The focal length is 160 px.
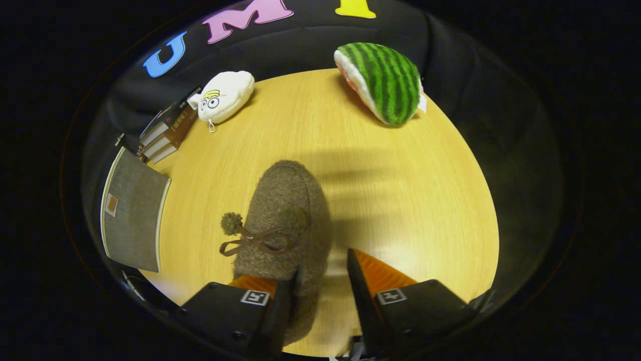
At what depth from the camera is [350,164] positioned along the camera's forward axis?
0.711ft

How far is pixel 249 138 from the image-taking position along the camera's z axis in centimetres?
27.5

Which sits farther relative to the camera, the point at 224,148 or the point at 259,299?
the point at 224,148

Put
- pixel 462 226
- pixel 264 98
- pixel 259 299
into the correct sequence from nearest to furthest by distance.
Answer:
pixel 259 299 < pixel 462 226 < pixel 264 98

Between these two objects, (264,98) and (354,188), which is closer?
(354,188)

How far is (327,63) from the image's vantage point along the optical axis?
47.8cm

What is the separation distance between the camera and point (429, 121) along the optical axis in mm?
236

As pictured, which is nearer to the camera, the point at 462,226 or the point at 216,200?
the point at 462,226

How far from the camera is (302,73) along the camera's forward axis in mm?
408

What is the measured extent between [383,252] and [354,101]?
0.307m

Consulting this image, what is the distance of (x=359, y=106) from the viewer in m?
0.276

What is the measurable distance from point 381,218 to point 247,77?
0.466 metres

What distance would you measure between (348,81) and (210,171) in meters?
0.312

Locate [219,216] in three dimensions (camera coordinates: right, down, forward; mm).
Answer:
(-160, 51, 210)

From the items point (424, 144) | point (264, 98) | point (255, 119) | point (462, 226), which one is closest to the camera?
point (462, 226)

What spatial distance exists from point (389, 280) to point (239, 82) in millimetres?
477

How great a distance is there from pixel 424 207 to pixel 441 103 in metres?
0.679

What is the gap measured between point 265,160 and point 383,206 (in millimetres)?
186

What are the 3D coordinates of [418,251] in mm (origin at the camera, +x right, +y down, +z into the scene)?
(106, 84, 149)

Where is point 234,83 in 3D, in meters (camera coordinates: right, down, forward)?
(-0.214, -0.283, 0.270)

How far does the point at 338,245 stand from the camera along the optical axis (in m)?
0.169

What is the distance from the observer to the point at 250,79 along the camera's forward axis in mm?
307

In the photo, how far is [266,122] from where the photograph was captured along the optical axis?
29.0 centimetres
